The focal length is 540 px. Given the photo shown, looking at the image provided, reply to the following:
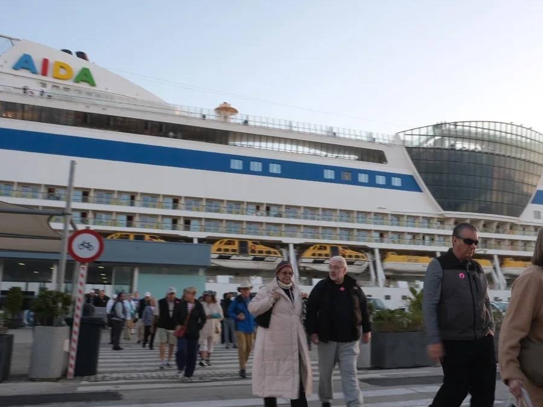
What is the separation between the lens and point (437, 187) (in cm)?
4271

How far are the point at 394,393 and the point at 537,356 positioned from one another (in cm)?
451

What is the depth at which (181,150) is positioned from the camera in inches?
1443

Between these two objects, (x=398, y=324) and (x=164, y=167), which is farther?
(x=164, y=167)

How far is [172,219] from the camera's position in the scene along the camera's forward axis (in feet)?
117

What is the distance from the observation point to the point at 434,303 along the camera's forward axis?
393 cm

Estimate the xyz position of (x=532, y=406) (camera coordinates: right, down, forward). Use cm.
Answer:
(125, 97, 250)

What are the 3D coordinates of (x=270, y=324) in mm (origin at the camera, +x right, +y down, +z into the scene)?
(-10, 1181, 5247)

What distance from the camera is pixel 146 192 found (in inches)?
1386

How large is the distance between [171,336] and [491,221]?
1540 inches

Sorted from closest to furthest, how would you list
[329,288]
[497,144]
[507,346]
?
[507,346], [329,288], [497,144]

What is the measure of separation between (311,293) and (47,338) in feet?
15.7

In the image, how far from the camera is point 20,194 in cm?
3357

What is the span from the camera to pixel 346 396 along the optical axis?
511cm

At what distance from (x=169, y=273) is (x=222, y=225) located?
27.0 feet

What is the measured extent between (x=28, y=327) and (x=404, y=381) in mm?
18435

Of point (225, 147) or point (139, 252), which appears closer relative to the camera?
point (139, 252)

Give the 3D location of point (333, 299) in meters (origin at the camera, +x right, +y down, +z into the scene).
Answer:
(0.62, 0.95, 5.33)

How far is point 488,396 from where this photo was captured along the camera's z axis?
3782 mm

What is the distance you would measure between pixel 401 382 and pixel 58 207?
99.7ft

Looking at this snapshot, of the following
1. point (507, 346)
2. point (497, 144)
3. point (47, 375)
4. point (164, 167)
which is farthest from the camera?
point (497, 144)

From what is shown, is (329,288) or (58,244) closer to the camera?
(329,288)

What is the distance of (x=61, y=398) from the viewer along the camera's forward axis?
6502 mm
